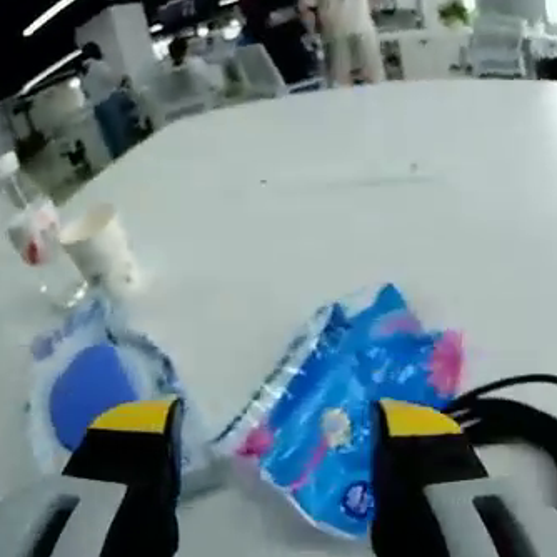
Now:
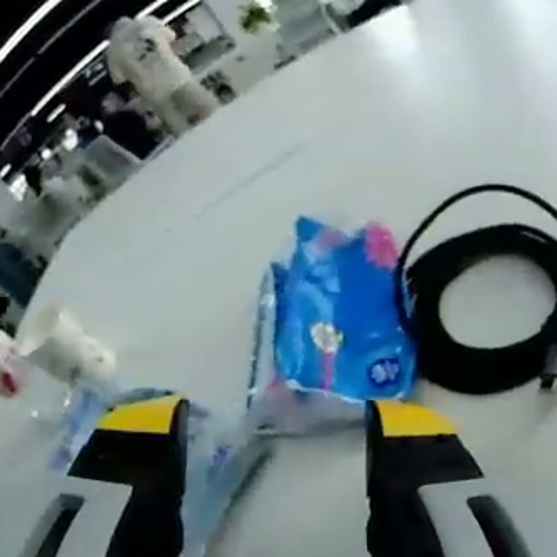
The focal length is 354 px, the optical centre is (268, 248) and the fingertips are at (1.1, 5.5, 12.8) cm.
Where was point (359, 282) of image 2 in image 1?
[403, 385]
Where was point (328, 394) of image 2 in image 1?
[291, 501]
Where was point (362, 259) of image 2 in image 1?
[422, 361]
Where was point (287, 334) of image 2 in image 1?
[301, 405]
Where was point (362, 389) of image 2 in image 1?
[329, 507]
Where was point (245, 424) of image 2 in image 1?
[215, 447]
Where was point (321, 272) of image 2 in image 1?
[374, 354]
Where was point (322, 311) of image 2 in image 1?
[350, 395]
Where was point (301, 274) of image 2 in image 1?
[354, 346]
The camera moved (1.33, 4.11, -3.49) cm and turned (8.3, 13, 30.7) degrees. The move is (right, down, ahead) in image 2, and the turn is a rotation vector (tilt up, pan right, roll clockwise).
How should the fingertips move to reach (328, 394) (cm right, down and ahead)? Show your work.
Same point in image 1: (291, 501)
Lens distortion: too large to triangulate
Depth ~ 14.1 cm
Right of the camera ~ 2.5 cm
Down from the camera ~ 6.2 cm
From the fingertips = (right, down, depth) - fingertips = (2.5, 6.2, 14.1) - (1.1, 5.5, 12.8) = (1.4, 0.7, 1.3) cm
Between the fingers? maybe
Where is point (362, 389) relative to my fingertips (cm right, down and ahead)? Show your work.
Same point in image 1: (329, 507)
Lens distortion: too large to triangulate
Depth ~ 15.7 cm
Right of the camera ~ 4.5 cm
Down from the camera ~ 6.8 cm
From the fingertips = (right, down, depth) - fingertips = (4.5, 6.8, 15.7) - (1.1, 5.5, 12.8) = (3.4, 1.3, 2.9) cm
Between the fingers? no
